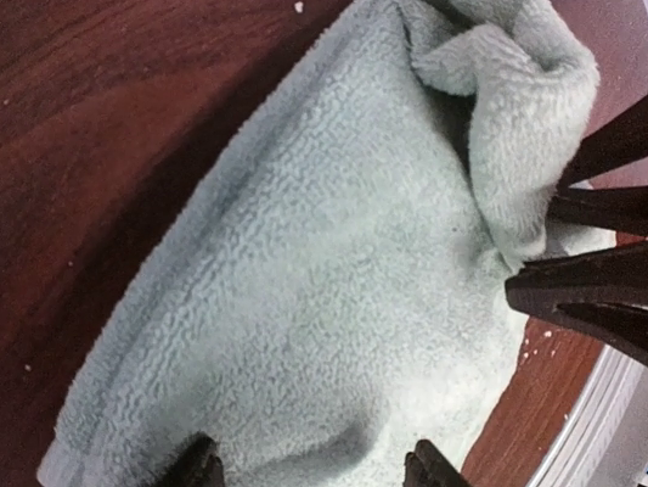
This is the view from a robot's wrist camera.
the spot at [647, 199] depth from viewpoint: 12.1 centimetres
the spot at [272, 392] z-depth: 9.0 centimetres
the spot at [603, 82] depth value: 22.0 centimetres
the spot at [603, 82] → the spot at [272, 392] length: 28.0 centimetres
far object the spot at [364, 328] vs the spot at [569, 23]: the spot at [569, 23]
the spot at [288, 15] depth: 10.2 centimetres
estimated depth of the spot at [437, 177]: 11.1 centimetres
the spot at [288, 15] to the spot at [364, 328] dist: 8.7 centimetres
